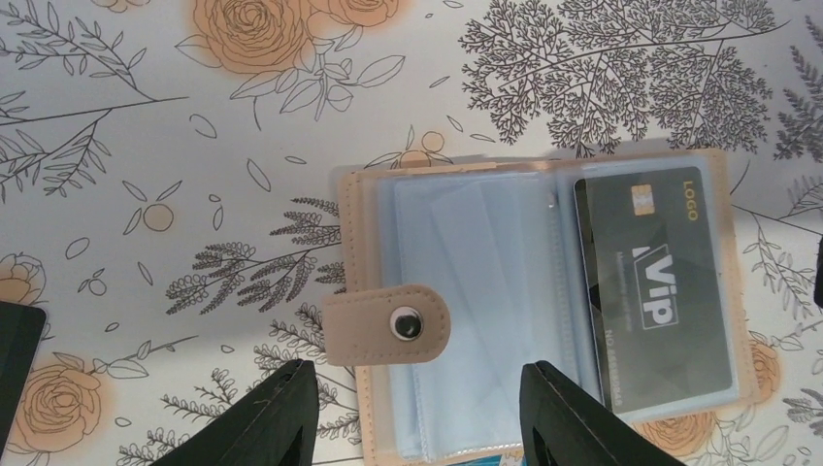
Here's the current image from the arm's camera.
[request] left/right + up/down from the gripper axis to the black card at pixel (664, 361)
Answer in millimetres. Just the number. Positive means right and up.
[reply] 90, -37
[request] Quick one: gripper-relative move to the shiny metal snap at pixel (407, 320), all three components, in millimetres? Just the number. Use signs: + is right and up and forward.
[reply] -4, 0, 23
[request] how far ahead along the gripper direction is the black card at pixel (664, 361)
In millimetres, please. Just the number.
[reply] 48
